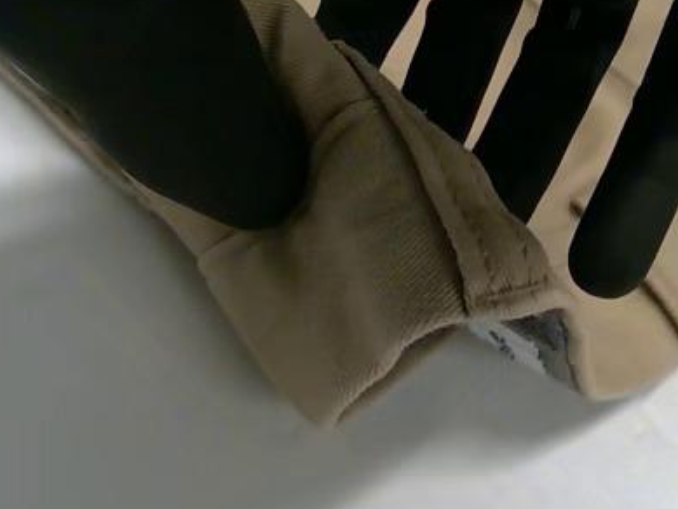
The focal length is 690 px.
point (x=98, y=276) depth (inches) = 5
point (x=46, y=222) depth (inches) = 5
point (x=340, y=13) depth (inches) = 5
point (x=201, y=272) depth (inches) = 5
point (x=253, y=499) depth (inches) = 5
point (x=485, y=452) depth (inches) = 6
